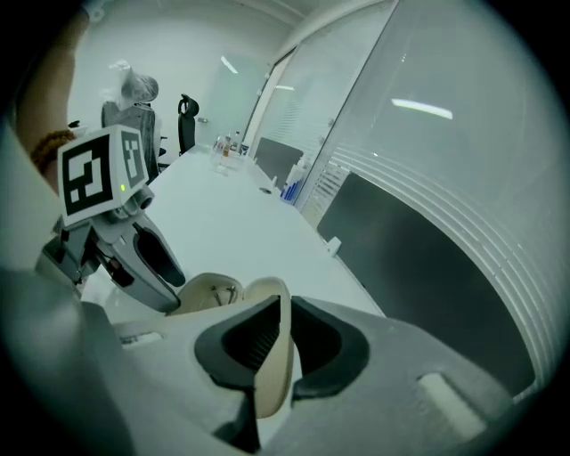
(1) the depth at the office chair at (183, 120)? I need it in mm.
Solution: Approx. 637 millimetres.
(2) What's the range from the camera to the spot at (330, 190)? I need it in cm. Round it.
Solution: Approx. 50 centimetres.
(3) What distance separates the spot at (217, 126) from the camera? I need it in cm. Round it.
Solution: Approx. 189 centimetres.
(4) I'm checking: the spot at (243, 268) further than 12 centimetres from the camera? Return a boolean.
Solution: True
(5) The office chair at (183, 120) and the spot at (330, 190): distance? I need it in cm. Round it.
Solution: Approx. 106 centimetres.
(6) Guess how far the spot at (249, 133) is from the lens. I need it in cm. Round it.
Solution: Approx. 187 centimetres.
